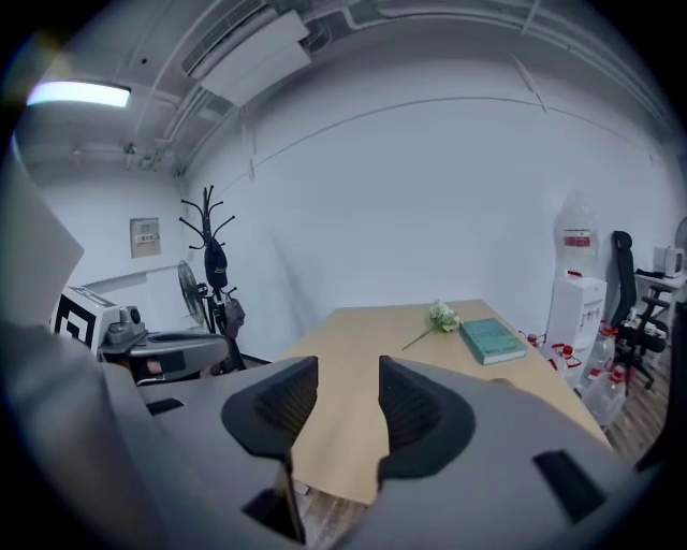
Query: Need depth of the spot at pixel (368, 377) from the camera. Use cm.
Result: 51.8 centimeters
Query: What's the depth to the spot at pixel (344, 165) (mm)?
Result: 1137 millimeters
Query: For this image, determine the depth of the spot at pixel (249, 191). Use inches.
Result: 60.0 inches
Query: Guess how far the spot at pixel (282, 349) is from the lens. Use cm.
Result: 174.6 centimeters
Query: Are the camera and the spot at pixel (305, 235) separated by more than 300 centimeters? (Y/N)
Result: N
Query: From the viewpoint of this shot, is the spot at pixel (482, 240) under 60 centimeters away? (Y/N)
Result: N
